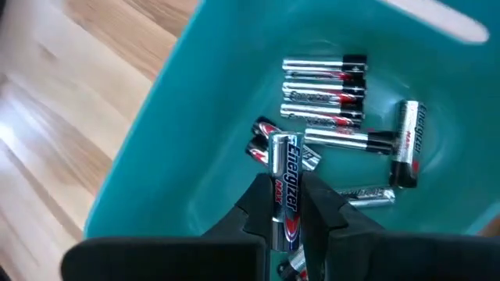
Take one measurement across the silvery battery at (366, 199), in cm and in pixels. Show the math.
Physical size ~ 1.2 cm
Edges: (365, 187), (367, 207)
Apparent size = sqrt((367 - 365)**2 + (207 - 187)**2) = 20 px
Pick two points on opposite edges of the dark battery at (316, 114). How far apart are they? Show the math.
Physical size ~ 5.1 cm
Edges: (280, 114), (363, 116)
Apparent size = sqrt((363 - 280)**2 + (116 - 114)**2) = 83 px
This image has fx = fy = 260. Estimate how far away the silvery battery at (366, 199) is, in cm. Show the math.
Distance from the camera = focal length * physical size / apparent size = 260 * 1.2 / 20 = 15.6 cm
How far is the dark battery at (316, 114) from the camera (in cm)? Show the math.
Distance from the camera = focal length * physical size / apparent size = 260 * 5.1 / 83 = 16.0 cm
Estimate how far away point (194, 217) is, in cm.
20.9
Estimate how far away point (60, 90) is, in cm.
28.1
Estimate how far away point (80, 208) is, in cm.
27.7
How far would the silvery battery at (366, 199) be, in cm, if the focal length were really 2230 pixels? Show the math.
Distance from the camera = focal length * physical size / apparent size = 2230 * 1.2 / 20 = 133.8 cm
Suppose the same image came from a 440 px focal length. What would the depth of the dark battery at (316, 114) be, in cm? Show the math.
Distance from the camera = focal length * physical size / apparent size = 440 * 5.1 / 83 = 27.0 cm
